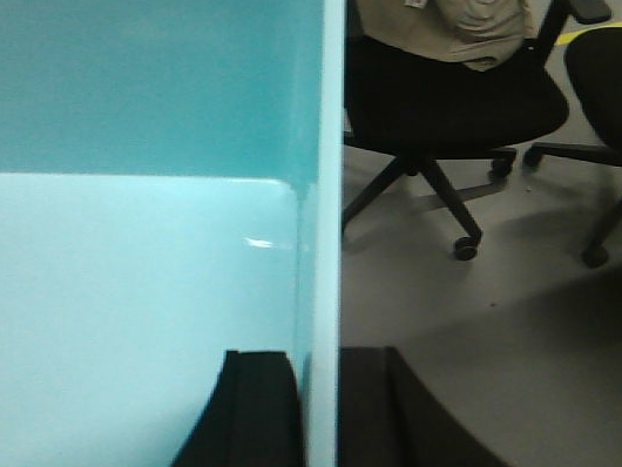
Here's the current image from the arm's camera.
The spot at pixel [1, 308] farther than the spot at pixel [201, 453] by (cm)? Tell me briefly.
About 15.3 cm.
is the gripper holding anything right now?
no, the dark fingers at the bottom don't appear to be gripping anything.
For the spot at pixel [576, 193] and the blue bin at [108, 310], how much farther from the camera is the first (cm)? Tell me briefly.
Roughly 139.6 cm.
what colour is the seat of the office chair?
black
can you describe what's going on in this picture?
a smooth light blue surface with a raised rim, like the inside of a bin or tub, fills the left side of the view. past its edge there's a grey floor with wheeled office chairs, one with some tan fabric on it. dark gripper fingers poke in from the bottom and look blurry.
